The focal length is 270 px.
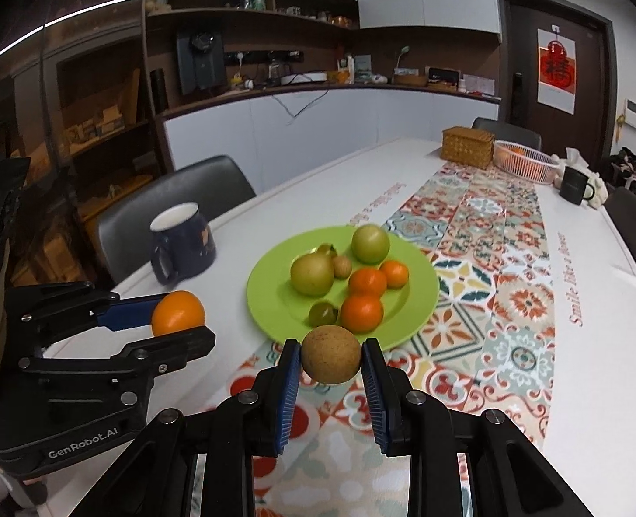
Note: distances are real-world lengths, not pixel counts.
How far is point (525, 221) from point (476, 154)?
36.3 cm

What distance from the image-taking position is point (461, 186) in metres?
0.572

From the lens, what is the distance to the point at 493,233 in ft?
1.296

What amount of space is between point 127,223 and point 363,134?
1.676 meters

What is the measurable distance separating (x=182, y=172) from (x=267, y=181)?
74.3 centimetres

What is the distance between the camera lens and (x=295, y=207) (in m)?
0.520

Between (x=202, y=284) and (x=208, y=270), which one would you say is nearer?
(x=202, y=284)

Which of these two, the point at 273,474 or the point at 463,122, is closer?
the point at 273,474

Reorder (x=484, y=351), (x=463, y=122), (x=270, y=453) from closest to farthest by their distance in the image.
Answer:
(x=270, y=453)
(x=484, y=351)
(x=463, y=122)

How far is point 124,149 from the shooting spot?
3.623 feet

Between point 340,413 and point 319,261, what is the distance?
6.02 inches

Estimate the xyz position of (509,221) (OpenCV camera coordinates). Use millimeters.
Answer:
(369, -79, 426)

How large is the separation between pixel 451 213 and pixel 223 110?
93.0cm

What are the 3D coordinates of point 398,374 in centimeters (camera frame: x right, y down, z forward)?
(2.9, 4.2, 8.9)

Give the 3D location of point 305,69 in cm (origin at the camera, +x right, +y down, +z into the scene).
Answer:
(-11.2, -141.7, 166.3)

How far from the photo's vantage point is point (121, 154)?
1095mm

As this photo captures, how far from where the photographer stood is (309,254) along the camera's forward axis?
29.1cm

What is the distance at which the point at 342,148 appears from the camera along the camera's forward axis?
1592 mm

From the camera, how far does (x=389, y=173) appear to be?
650mm

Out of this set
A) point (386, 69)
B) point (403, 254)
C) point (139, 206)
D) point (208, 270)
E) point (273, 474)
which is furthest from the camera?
point (386, 69)

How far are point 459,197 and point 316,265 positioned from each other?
0.414m

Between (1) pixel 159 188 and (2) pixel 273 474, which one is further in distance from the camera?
(1) pixel 159 188

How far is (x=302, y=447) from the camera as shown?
17.3 centimetres
